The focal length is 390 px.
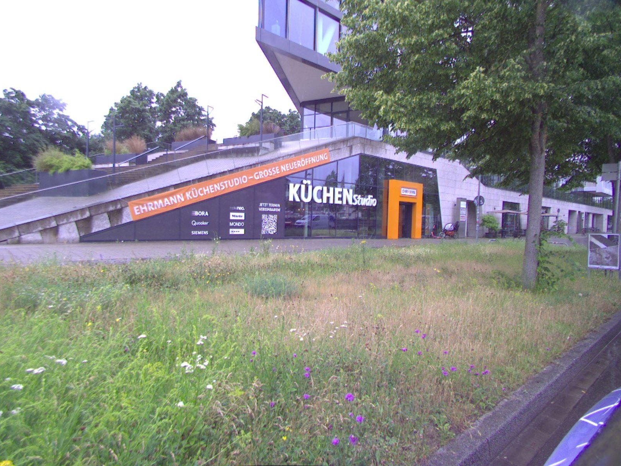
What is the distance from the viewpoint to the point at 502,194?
4211cm

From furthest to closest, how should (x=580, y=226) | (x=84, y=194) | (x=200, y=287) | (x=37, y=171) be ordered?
1. (x=580, y=226)
2. (x=37, y=171)
3. (x=84, y=194)
4. (x=200, y=287)

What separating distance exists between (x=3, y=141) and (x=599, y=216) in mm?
97384

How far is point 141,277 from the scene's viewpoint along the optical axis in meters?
6.25

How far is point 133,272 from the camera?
20.3 feet

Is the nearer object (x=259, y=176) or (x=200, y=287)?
(x=200, y=287)

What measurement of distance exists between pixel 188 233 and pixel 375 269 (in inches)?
418

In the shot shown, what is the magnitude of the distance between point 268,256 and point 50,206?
9.75 metres

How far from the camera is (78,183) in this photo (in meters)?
14.7

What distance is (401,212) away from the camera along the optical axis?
30269 millimetres

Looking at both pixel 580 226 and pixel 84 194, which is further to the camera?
pixel 580 226

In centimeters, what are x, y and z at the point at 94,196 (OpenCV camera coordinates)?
(-974, -158, 1666)

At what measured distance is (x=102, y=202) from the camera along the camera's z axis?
14.9 m

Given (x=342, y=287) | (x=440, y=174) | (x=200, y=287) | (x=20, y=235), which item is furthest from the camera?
(x=440, y=174)

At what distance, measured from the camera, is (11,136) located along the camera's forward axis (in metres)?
32.3

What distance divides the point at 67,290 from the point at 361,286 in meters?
4.81

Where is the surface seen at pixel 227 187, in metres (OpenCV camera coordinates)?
(-4.10, -2.13, 18.62)

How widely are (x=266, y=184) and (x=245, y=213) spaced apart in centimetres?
195

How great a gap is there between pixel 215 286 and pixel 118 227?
10.9m

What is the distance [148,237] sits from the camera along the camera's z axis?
53.1ft

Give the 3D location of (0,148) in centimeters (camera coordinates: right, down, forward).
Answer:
(-2780, -729, 3254)

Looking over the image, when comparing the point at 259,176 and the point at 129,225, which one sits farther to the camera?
the point at 259,176

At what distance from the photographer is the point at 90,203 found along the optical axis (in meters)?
14.9
